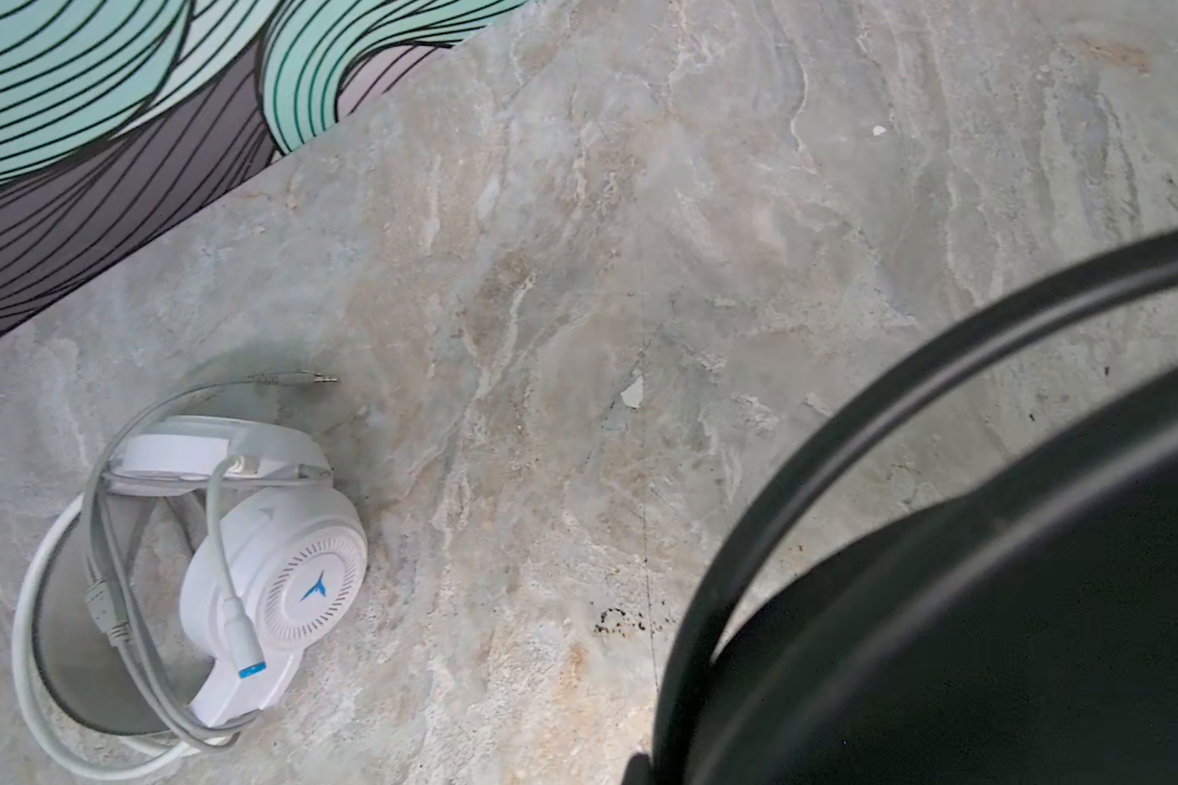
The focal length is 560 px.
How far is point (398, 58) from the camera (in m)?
0.45
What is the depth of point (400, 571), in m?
0.37
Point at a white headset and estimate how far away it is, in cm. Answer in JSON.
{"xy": [273, 577], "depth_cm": 29.0}
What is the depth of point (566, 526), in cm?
36.5
